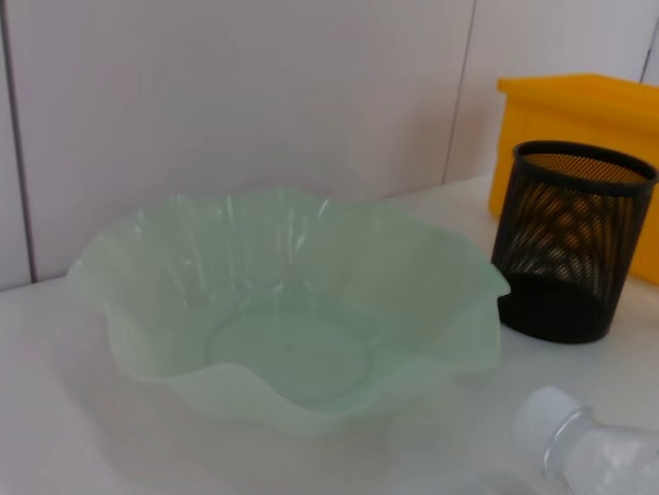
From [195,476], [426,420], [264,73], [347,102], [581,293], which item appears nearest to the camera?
[195,476]

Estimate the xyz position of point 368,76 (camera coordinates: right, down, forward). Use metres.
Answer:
(0.037, -0.142, 0.513)

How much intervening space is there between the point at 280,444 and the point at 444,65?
0.408 metres

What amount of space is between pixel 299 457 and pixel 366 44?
342 mm

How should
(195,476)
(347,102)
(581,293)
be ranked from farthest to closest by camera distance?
(347,102) → (581,293) → (195,476)

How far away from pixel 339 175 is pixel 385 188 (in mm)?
65

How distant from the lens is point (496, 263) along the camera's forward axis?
0.392 m

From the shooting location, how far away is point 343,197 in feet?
1.789

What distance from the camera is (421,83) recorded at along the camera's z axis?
560 mm

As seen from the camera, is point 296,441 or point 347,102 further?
point 347,102

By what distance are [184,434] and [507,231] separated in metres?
0.222

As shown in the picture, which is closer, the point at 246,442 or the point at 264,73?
the point at 246,442

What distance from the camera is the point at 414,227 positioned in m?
0.388

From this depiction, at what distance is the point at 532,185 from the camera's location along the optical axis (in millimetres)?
357

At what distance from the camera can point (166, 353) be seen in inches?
12.58

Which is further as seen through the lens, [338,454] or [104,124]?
[104,124]

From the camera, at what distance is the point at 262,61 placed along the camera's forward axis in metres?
0.439

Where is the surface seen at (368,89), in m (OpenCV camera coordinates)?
(0.037, -0.133, 0.518)

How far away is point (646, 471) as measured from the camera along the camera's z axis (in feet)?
0.703

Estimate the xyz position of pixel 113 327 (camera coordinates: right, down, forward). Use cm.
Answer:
(-8.8, 3.2, 26.5)

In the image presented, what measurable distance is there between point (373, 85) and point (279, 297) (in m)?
0.223

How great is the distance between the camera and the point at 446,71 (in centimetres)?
57.6

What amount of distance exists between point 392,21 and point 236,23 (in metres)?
0.151
